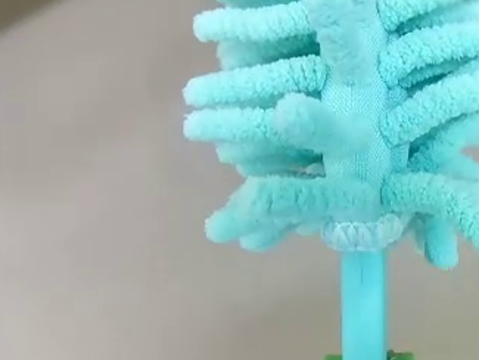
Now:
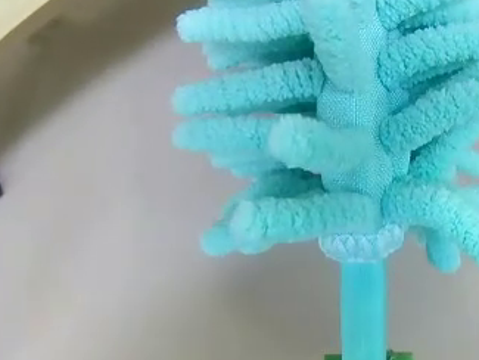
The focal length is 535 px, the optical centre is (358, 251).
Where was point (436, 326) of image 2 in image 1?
out of view
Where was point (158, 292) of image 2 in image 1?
hidden
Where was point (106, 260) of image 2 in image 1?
hidden
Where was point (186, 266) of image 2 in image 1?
hidden
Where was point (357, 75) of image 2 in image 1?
moved
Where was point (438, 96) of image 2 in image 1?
moved
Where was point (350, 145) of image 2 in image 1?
moved
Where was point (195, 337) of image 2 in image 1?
hidden
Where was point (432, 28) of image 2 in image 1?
moved
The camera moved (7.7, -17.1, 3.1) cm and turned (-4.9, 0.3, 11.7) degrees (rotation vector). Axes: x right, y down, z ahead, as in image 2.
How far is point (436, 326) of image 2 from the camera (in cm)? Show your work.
Match in image 1: out of view, so can't triangulate
Depth ≈ 35.2 cm
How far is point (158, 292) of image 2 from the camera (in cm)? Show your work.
Match in image 1: hidden, so can't triangulate
Depth ≈ 32.7 cm
